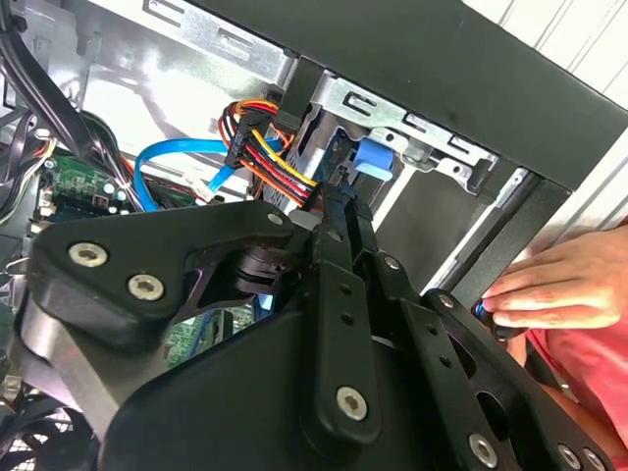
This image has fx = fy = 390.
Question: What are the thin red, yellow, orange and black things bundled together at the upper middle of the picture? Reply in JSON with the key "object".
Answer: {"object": "wires"}

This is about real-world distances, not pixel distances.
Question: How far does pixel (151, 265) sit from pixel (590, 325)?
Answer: 16.8 inches

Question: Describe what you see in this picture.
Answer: A black robotic gripper reaches into an open computer case with circuit boards and coloured cables, while a person in a red top rests a hand near the case on the right.

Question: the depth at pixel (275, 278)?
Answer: 4.4 inches

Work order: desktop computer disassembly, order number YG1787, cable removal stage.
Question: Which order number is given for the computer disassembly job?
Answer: YG1787

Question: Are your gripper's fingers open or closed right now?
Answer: Closed, or nearly so

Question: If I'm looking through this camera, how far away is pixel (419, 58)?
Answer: 5.1 inches

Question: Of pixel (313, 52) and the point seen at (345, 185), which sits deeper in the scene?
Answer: the point seen at (345, 185)

